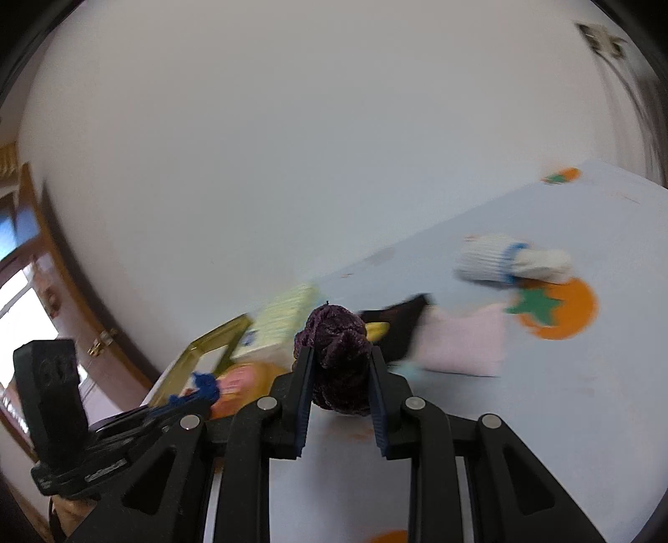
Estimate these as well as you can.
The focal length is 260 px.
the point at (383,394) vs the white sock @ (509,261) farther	the white sock @ (509,261)
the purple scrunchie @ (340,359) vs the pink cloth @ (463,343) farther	the pink cloth
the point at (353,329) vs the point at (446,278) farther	the point at (446,278)
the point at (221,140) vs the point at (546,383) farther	the point at (221,140)
